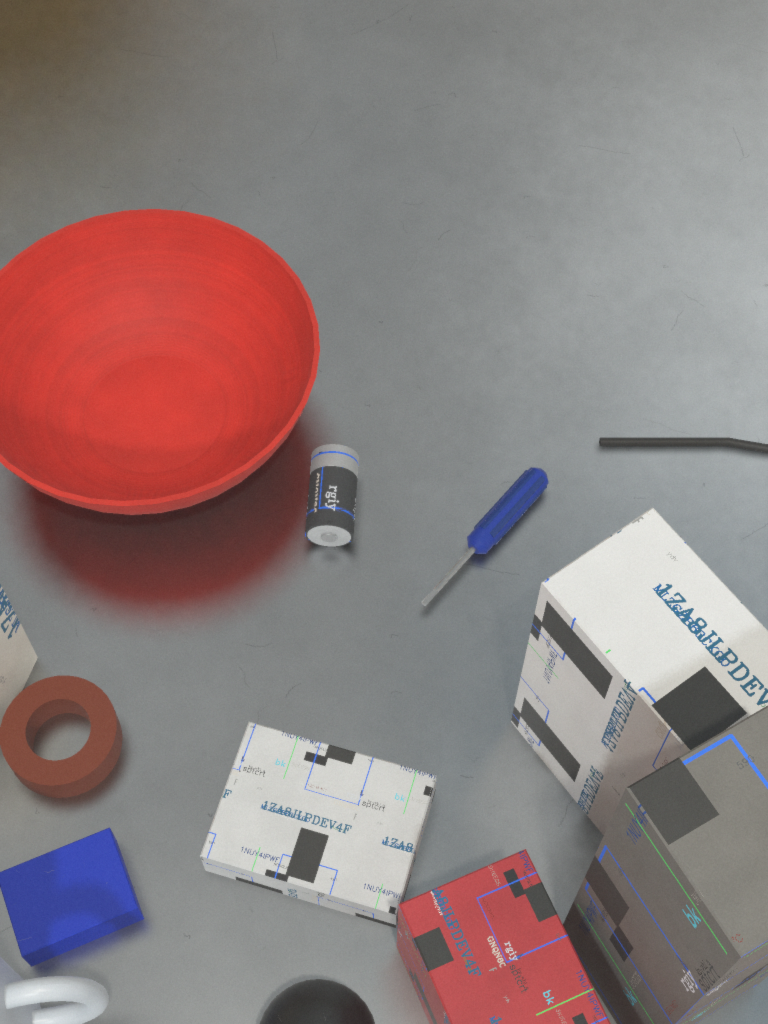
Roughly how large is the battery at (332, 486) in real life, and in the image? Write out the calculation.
Real span ~ 5.6 cm
Endpoints: (328, 546), (335, 444)
Span in the image = sqrt((335 - 328)**2 + (546 - 444)**2) = 102 px
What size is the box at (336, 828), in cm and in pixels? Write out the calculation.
Real span ~ 9.7 cm
Endpoints: (222, 795), (417, 852)
Span in the image = sqrt((417 - 222)**2 + (852 - 795)**2) = 203 px
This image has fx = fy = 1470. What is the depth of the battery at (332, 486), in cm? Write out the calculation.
Distance from the camera = focal length * real span / span in the image = 1470 * 5.6 / 102 = 80.7 cm
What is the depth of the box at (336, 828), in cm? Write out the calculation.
Distance from the camera = focal length * real span / span in the image = 1470 * 9.7 / 203 = 70.2 cm
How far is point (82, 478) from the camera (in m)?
0.797
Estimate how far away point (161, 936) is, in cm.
69.1
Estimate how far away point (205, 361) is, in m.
0.845
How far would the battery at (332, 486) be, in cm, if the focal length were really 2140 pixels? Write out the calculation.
Distance from the camera = focal length * real span / span in the image = 2140 * 5.6 / 102 = 117.5 cm
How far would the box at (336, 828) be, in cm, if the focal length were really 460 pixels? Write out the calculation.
Distance from the camera = focal length * real span / span in the image = 460 * 9.7 / 203 = 22.0 cm
